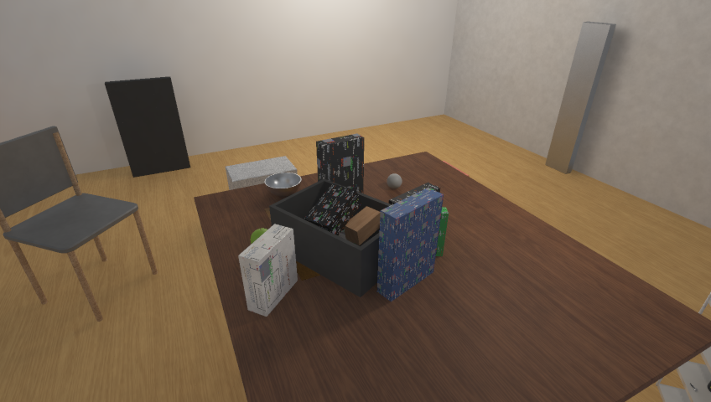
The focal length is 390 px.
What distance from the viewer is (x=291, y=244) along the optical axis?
1125 mm

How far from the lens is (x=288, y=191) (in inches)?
64.08

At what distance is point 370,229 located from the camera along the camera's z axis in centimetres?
123.9

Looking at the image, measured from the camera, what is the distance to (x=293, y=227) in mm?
1226

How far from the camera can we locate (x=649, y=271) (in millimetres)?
2330

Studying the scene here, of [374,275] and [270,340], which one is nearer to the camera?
[270,340]

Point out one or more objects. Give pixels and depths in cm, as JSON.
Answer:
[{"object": "bowl", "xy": [282, 182], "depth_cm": 174.6}, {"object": "box", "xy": [268, 269], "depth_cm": 103.8}, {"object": "block", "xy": [362, 225], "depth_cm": 120.9}]

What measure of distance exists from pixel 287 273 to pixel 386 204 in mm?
386

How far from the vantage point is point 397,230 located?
1017 millimetres

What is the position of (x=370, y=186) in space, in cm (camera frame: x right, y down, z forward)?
(6.6, -6.6, 176.6)

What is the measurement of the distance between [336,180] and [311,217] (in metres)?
0.340

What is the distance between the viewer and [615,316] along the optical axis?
108.8 centimetres

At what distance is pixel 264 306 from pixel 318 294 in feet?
0.551

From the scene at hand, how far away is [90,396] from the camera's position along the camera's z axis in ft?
5.310

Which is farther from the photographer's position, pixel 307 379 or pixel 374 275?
pixel 374 275

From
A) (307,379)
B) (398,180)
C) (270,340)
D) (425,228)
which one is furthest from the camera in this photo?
(398,180)

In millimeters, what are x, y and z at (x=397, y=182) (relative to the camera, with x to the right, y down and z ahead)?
(181, -79, 1705)

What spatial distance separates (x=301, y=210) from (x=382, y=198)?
0.425 m
